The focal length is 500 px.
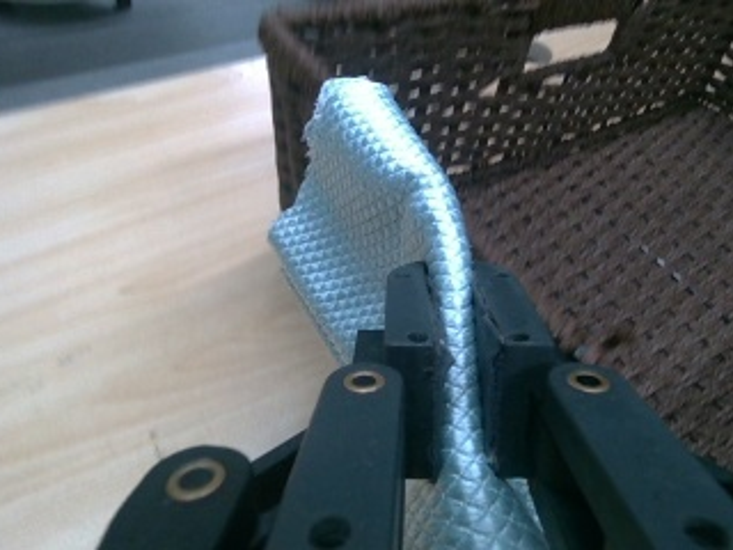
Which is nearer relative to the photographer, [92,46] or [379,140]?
[379,140]

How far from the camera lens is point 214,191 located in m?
0.306

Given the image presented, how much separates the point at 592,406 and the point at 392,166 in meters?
0.070

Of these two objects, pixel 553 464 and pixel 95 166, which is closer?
pixel 553 464

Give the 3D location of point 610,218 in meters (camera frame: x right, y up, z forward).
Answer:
(0.152, 0.035, 0.300)

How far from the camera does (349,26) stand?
0.214 m

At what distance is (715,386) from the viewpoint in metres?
0.232

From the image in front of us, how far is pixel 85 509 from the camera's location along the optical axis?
0.634 ft

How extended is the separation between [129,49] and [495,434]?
1691 millimetres

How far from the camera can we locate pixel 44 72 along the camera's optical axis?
1362 mm

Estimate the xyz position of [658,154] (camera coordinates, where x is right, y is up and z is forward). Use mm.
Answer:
(211, 87, 344)

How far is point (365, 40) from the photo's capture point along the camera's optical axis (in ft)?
0.726

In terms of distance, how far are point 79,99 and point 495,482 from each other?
38.5 cm

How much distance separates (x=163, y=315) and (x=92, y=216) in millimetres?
84

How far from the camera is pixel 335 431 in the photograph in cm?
6.2

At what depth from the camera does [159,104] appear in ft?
1.174

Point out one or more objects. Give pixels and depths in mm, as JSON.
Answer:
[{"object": "basket", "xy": [640, 244], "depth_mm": 288}, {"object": "cloth", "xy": [369, 195], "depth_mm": 131}]

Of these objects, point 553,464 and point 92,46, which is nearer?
point 553,464
